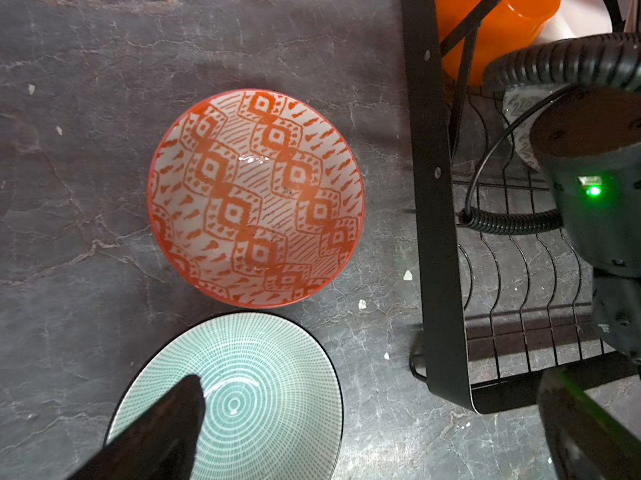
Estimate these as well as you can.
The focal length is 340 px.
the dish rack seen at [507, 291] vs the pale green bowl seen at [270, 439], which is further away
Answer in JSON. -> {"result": "dish rack"}
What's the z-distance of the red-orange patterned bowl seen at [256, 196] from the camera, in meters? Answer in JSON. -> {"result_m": 0.233}
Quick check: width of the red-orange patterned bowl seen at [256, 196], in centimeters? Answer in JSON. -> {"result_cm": 11.7}
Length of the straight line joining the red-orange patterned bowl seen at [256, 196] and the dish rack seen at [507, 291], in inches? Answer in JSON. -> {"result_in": 10.0}
